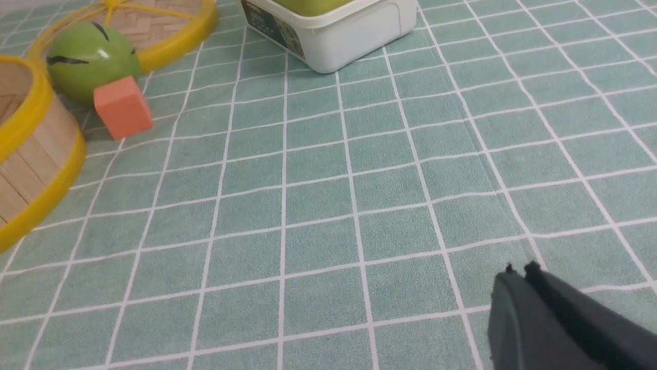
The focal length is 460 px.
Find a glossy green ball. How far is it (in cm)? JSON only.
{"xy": [92, 58], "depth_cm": 40.6}
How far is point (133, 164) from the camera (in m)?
0.383
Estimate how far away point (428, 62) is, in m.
0.416
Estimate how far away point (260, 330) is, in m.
0.256
